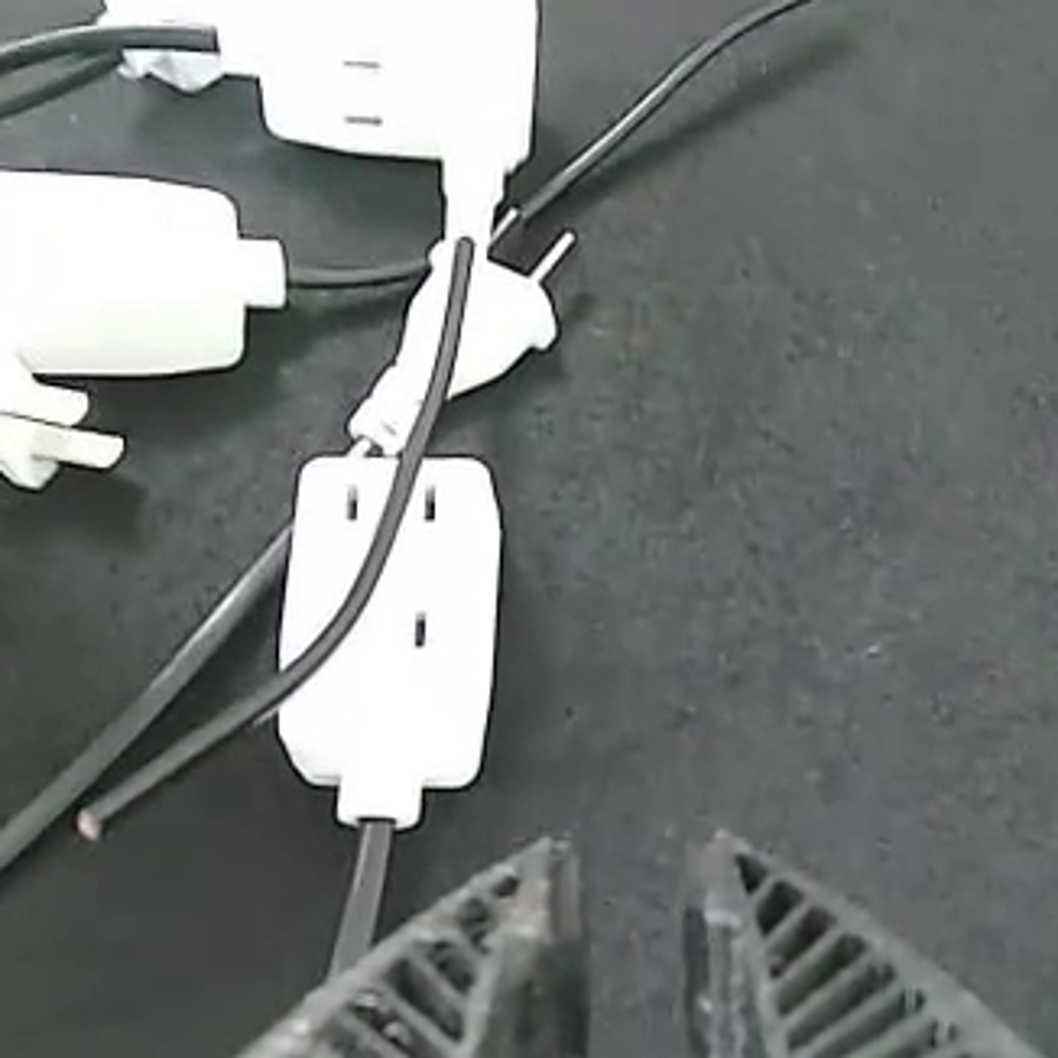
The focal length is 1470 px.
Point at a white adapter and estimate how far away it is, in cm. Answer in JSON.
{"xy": [82, 274], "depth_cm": 23.9}
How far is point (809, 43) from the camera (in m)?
0.300
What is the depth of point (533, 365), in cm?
26.1
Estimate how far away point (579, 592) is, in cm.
24.1
